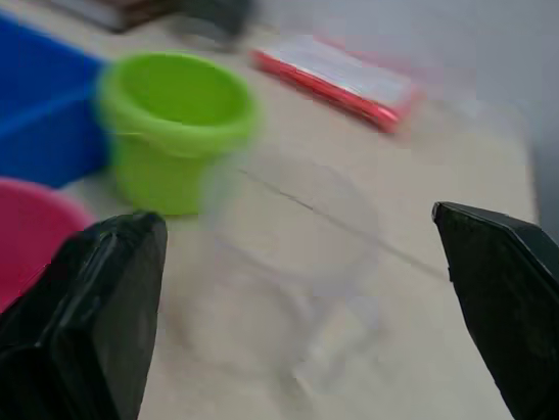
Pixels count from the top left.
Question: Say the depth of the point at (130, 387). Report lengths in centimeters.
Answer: 6.8 centimeters, roughly.

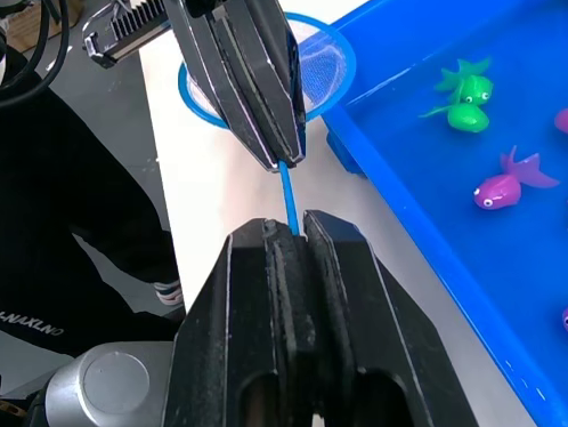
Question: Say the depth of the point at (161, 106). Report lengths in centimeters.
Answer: 45.7 centimeters, roughly.

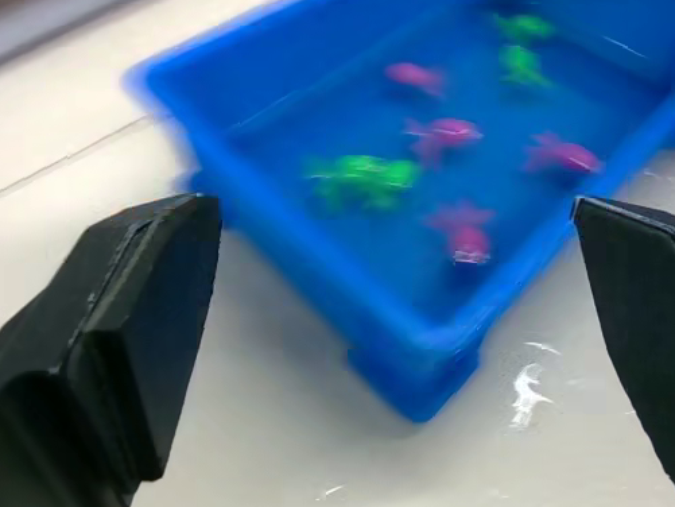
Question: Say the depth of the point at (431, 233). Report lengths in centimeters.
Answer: 24.7 centimeters, roughly.

